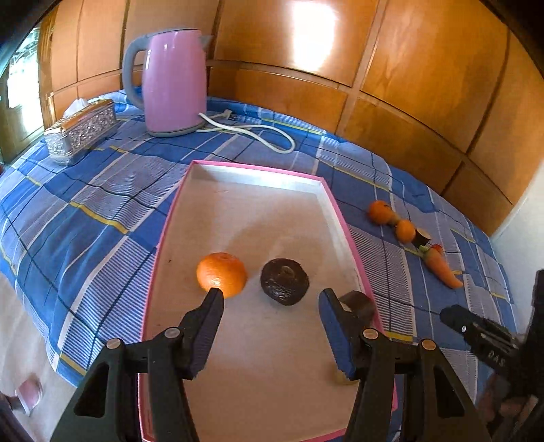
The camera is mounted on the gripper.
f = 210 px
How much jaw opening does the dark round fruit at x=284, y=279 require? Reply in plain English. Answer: Something like 1.6 inches.
